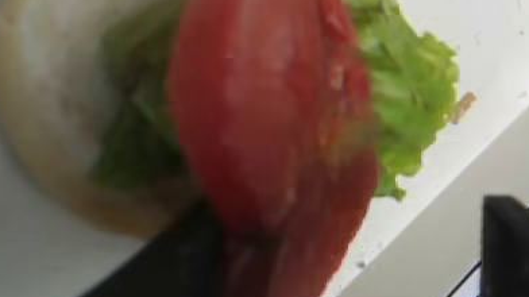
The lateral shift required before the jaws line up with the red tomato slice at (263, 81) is 1.4 cm left.
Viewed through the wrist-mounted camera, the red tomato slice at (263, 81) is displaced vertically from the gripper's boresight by 3.6 cm up.
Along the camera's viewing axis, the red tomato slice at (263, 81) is 9.8 cm out.
